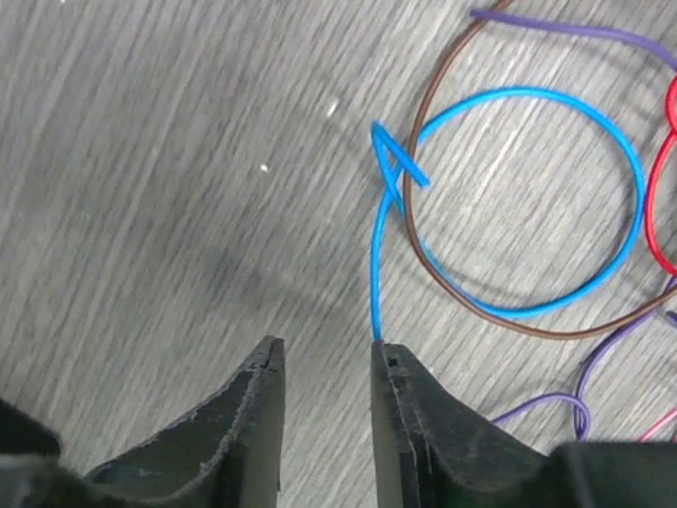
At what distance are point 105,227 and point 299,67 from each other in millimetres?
62

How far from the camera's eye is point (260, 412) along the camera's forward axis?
0.097m

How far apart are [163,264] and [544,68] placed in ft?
0.342

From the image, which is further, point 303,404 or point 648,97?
point 303,404

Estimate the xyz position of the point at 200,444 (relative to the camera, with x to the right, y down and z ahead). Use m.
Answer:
(-0.018, 0.025, 0.082)

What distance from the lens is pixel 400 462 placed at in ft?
0.286

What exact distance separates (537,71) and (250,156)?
0.070 m

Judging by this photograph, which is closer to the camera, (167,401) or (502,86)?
(502,86)

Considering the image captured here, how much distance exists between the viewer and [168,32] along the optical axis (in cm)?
14.2

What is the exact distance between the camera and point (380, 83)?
0.146 m

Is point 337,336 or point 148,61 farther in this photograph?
point 337,336

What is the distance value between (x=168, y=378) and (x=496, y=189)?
101 millimetres

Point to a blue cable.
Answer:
[516,93]

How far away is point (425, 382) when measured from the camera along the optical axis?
0.109m

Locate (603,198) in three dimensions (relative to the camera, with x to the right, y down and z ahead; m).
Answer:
(0.066, -0.014, 0.156)

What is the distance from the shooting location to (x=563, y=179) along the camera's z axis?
154mm

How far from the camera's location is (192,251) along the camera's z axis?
15.9cm

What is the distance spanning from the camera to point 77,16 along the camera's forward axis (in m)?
0.140
